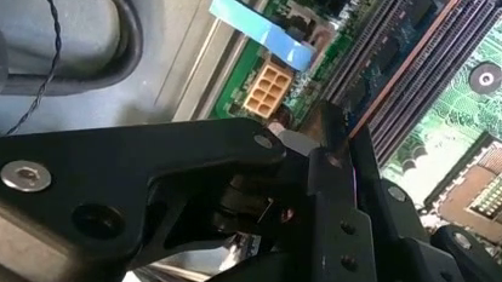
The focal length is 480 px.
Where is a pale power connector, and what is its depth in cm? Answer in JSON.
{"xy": [269, 86], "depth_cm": 16.2}
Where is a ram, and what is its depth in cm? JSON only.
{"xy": [408, 44], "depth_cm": 16.0}
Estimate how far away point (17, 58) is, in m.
0.183
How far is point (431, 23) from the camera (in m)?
0.156
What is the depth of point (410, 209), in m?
0.121
